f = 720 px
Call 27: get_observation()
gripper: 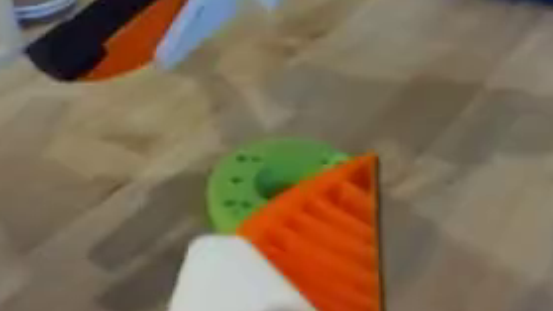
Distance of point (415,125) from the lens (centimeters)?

48.4 centimeters

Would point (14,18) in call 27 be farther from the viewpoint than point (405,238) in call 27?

yes

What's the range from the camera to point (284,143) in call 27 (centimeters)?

43.7 centimeters

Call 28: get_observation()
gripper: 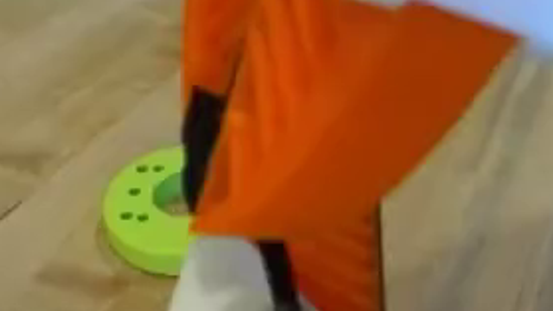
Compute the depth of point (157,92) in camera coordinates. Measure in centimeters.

51.3 centimeters

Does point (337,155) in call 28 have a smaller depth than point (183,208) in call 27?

yes

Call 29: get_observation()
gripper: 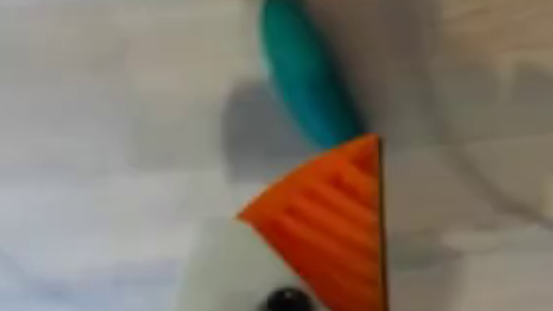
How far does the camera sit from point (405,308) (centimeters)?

38.7 centimeters

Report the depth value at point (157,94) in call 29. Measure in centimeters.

36.4 centimeters

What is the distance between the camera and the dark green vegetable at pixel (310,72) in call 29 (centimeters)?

33.2 centimeters

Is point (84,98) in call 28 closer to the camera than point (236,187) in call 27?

no

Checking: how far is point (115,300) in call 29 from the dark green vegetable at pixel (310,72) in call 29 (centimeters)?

15.6 centimeters

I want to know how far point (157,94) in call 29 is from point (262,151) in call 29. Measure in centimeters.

5.8 centimeters

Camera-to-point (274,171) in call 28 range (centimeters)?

12.0 centimeters

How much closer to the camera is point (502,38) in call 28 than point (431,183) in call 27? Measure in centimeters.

33.9 centimeters

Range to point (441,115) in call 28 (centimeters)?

10.9 centimeters

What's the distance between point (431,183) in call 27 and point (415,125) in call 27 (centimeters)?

6.0 centimeters

